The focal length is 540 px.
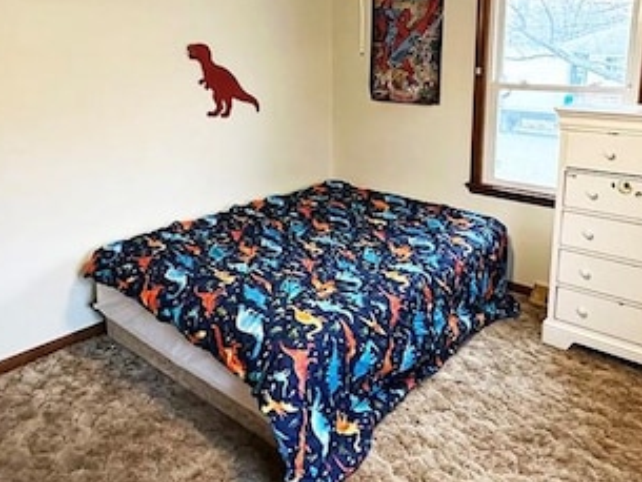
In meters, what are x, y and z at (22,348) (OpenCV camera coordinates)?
(-1.44, 0.49, 2.81)

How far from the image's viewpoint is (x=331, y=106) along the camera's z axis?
407cm

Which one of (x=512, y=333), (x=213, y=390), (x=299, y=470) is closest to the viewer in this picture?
(x=299, y=470)

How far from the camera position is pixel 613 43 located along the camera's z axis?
272 cm

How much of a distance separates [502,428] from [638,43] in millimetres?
2002

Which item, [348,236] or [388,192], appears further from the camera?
[388,192]

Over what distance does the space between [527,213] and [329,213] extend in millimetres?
1209

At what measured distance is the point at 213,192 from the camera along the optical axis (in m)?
3.47

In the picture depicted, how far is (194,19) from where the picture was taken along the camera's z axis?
3054mm

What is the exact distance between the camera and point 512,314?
3156mm

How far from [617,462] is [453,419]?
1.97 feet

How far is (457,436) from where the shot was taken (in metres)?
2.25

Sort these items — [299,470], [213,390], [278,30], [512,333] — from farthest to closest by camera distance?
[278,30] → [512,333] → [213,390] → [299,470]

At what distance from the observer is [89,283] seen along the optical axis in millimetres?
2991

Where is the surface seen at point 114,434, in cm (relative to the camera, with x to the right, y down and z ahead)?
(-80, 73, 232)

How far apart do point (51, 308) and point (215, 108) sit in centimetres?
142

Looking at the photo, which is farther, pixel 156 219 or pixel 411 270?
pixel 156 219

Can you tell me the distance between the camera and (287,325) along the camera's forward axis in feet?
6.85

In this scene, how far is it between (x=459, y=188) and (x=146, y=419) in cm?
225

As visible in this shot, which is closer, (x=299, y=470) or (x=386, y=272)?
(x=299, y=470)

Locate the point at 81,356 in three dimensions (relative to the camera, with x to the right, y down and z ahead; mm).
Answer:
(-1186, 541, 2881)

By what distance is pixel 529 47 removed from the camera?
303 centimetres

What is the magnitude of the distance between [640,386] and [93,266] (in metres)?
2.68
